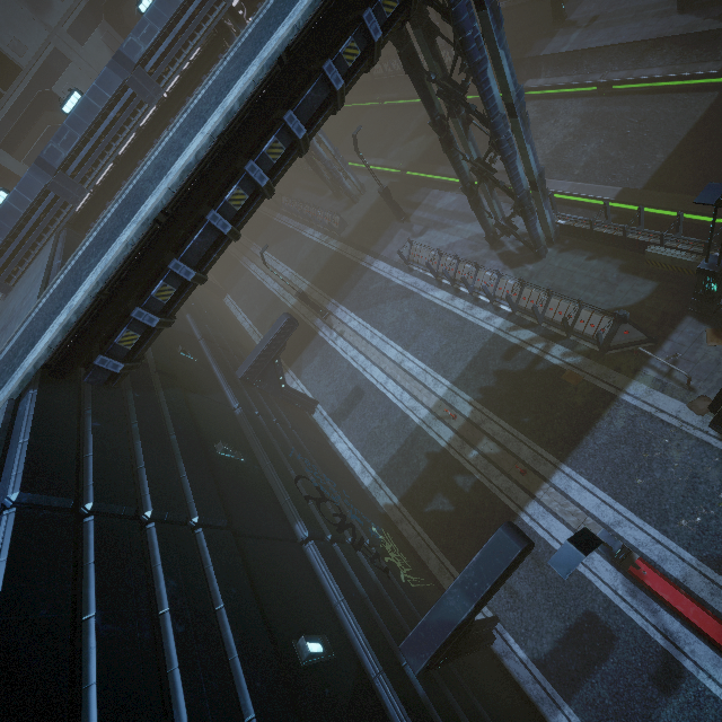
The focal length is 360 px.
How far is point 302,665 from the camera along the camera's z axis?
604cm

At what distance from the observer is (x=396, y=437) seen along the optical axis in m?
15.8

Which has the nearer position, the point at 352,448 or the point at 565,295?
the point at 565,295

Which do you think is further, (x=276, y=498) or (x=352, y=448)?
(x=352, y=448)

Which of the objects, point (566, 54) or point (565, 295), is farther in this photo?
point (566, 54)

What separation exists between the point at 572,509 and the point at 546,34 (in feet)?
89.0

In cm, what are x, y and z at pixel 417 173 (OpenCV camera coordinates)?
(392, -1292, 2483)

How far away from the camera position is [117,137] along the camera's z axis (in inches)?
681

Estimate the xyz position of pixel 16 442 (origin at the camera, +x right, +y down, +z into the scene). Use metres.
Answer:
(-5.58, 1.32, 5.84)

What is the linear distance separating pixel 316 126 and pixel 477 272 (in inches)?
399

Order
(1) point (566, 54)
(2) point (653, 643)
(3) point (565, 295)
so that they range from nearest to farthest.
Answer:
(2) point (653, 643) < (3) point (565, 295) < (1) point (566, 54)

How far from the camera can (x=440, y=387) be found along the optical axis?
51.2 ft

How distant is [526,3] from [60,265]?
107ft

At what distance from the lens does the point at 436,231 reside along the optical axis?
20.0 meters

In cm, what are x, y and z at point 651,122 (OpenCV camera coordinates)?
(1329, -1092, 1652)

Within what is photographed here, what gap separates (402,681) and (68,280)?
11592 millimetres

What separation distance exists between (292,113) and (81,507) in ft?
27.4

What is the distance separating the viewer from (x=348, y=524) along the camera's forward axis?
1118cm

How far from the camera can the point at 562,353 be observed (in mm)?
13297

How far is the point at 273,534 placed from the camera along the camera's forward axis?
8.54 meters

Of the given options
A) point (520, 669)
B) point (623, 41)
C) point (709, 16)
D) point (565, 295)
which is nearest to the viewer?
point (520, 669)

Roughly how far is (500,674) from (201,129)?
1569 centimetres

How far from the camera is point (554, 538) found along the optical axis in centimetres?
1106
